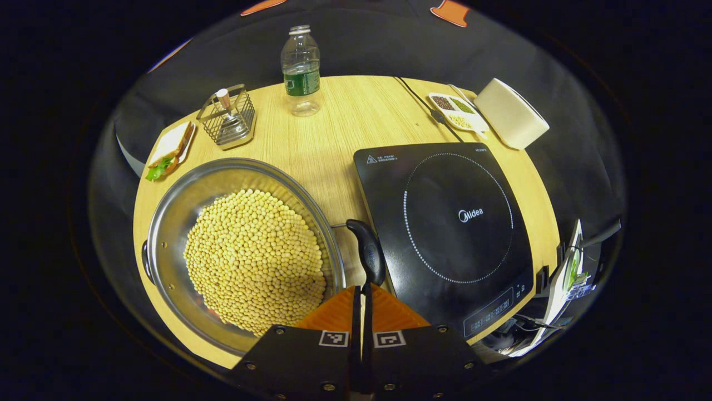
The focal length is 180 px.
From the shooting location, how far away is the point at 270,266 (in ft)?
0.541

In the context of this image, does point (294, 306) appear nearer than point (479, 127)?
Yes

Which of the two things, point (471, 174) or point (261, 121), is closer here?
point (471, 174)

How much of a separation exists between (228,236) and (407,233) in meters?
0.199

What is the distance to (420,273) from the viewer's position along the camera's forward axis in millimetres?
138

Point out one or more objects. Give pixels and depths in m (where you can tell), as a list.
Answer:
- compartment dish (459,112): 0.286 m
- wooden table (334,133): 0.258 m
- white box (510,113)
- water bottle (301,69)
- sandwich (169,151)
- induction cooktop (450,222): 0.158 m

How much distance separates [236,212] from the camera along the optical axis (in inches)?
7.06

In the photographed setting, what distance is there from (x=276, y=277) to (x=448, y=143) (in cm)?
27.9

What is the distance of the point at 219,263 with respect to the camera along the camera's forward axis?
0.157m

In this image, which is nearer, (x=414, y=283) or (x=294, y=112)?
(x=414, y=283)

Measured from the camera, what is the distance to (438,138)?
276 mm

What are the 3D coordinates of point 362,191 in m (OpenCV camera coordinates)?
(0.007, -0.014, 0.167)

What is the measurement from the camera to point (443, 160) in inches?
7.41

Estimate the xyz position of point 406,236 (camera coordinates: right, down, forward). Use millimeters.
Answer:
(46, 33, 151)

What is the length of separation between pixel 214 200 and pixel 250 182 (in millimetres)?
68

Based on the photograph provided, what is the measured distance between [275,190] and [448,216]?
182mm

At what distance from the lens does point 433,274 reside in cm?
13.8

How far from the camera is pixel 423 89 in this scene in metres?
0.354
